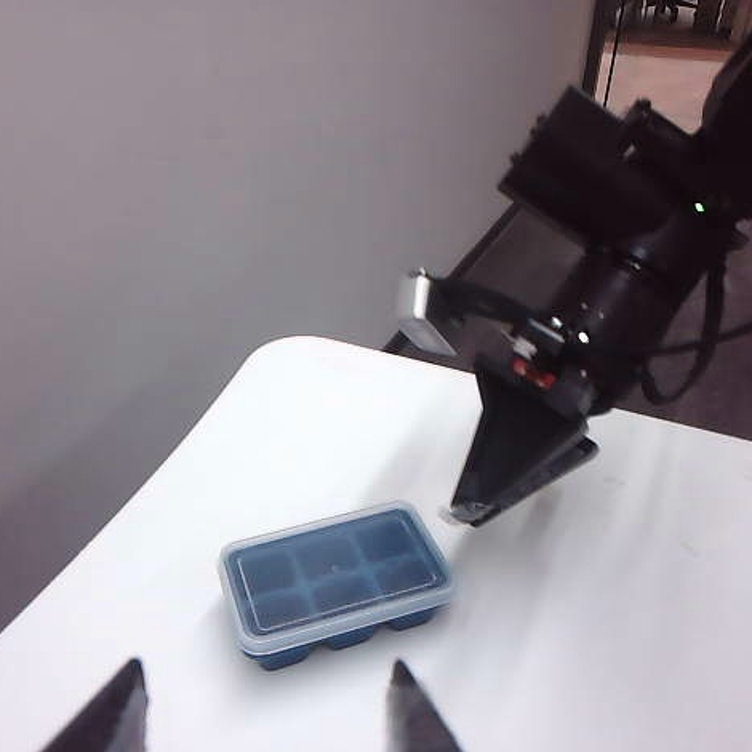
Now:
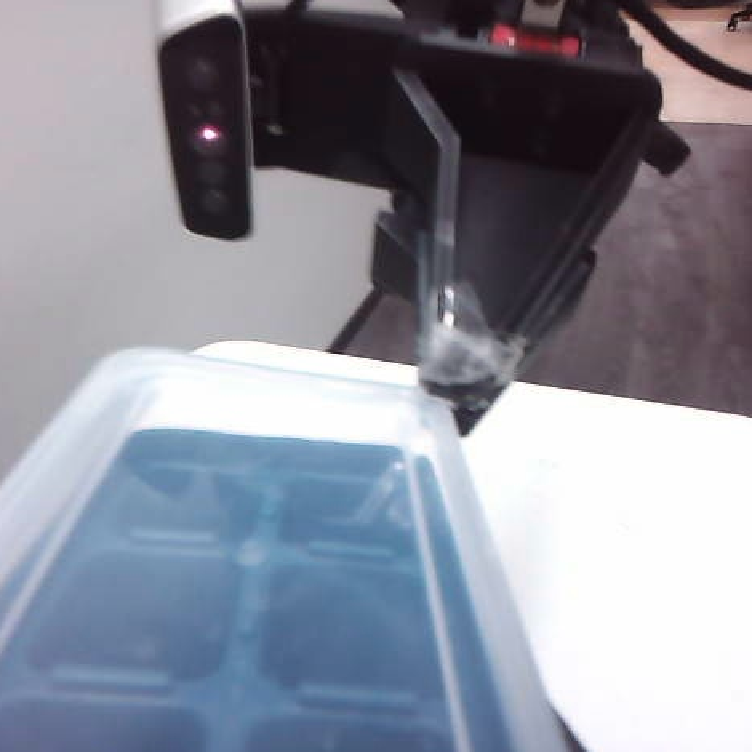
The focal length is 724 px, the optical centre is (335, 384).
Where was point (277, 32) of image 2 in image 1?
moved
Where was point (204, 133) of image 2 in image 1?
moved
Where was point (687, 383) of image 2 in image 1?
[734, 429]
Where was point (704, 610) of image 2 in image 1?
out of view
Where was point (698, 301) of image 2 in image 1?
[751, 349]
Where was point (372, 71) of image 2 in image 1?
moved
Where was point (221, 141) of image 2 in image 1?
moved
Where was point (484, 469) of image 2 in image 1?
hidden
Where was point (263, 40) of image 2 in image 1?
moved
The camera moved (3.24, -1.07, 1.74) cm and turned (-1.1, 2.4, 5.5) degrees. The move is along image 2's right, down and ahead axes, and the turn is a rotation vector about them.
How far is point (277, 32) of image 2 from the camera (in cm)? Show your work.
In image 1: it moved, so can't triangulate
Depth by eye ≈ 19.3 cm
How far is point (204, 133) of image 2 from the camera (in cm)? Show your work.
In image 1: it moved, so can't triangulate
Depth by eye ≈ 20.0 cm
